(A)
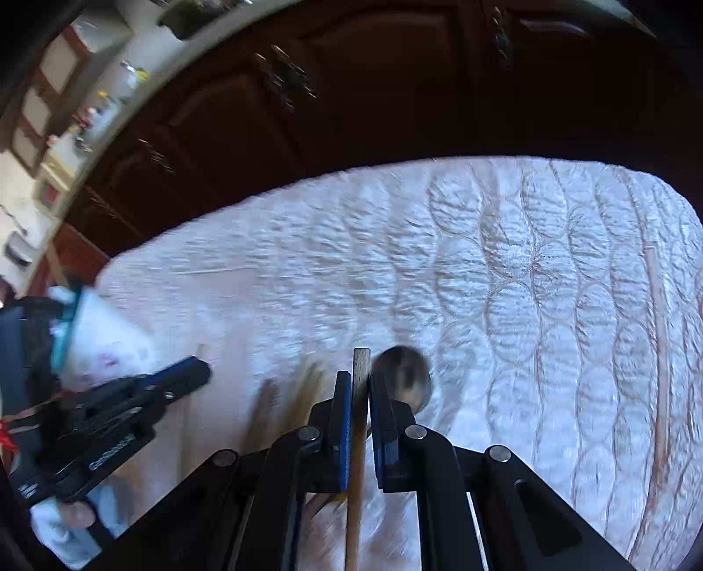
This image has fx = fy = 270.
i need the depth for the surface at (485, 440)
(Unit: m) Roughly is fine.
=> 0.12 m
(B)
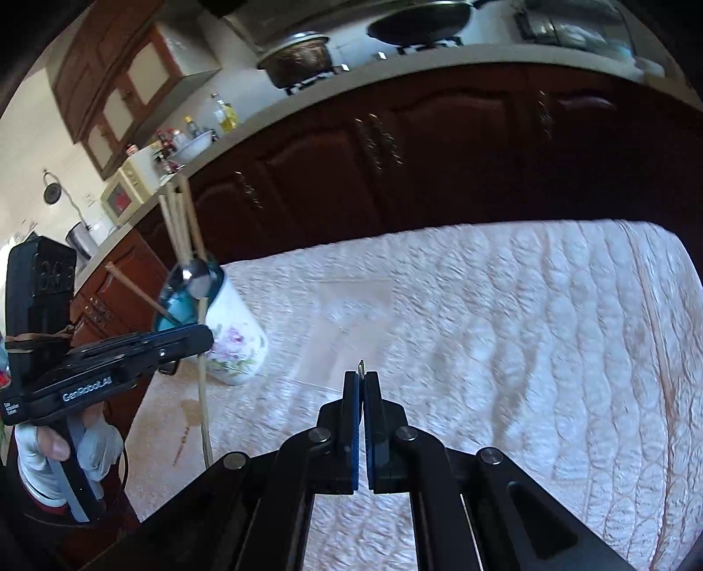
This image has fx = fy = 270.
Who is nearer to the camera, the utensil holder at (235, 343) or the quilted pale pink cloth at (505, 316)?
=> the quilted pale pink cloth
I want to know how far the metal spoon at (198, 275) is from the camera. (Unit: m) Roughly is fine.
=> 0.24 m
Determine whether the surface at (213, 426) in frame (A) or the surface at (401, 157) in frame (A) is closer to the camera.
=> the surface at (213, 426) in frame (A)
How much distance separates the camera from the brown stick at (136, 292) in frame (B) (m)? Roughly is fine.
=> 0.25 m
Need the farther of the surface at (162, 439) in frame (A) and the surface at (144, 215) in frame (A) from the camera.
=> the surface at (144, 215) in frame (A)
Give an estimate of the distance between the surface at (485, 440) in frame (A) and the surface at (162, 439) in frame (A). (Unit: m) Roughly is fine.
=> 0.27 m
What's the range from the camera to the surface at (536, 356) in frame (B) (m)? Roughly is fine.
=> 0.20 m
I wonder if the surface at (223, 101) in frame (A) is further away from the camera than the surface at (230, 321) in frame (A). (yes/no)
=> yes
